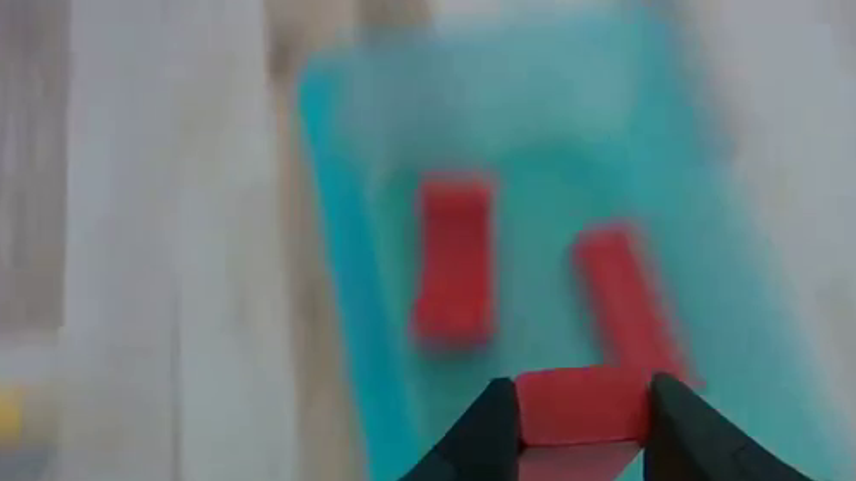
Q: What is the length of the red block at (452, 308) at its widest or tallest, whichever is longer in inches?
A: 2.5 in
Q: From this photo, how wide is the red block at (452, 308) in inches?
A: 1.0 in
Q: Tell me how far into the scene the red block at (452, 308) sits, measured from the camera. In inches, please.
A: 7.8 in
